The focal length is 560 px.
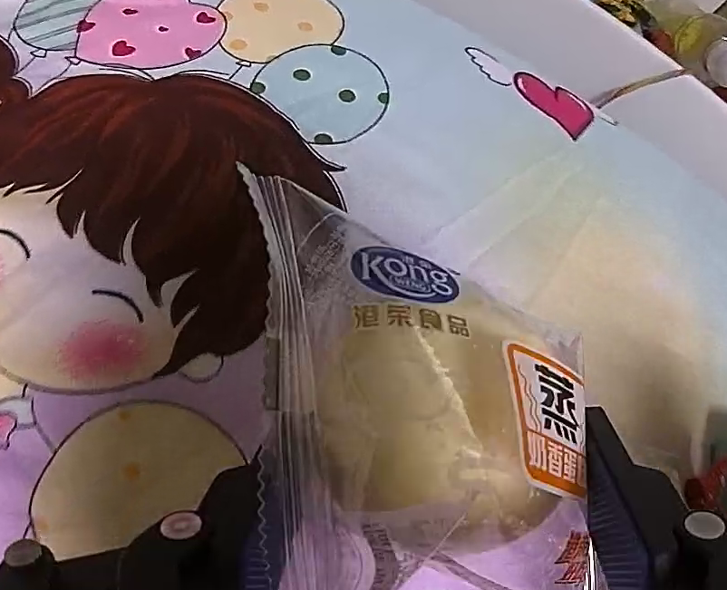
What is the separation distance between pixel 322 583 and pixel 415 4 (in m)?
0.293

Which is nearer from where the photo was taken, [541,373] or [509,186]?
[541,373]

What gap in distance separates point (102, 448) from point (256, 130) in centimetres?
13.3

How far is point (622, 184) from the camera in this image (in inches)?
11.19

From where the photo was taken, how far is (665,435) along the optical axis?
226 millimetres

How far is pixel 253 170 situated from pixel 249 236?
2.8 cm

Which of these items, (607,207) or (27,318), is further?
(607,207)

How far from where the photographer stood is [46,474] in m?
0.140

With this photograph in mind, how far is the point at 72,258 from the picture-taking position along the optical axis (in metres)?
0.167

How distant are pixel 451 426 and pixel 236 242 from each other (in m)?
0.128

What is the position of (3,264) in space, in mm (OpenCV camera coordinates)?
(-121, -9, 157)

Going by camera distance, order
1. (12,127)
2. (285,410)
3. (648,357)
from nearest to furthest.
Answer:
(285,410) → (12,127) → (648,357)

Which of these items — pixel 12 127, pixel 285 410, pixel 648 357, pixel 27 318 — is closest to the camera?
pixel 285 410

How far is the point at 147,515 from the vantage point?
0.478ft

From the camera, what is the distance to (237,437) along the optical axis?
0.165 m

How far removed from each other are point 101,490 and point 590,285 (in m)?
0.217

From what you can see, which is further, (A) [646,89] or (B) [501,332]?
(A) [646,89]

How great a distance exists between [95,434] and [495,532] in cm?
12.0

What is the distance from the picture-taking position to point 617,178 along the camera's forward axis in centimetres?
28.5

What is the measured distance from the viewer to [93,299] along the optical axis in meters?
0.165

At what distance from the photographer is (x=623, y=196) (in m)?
0.279

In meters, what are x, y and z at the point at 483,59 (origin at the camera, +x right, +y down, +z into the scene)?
(0.064, -0.131, 0.283)

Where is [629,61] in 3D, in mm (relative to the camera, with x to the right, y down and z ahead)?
(169, -153, 309)
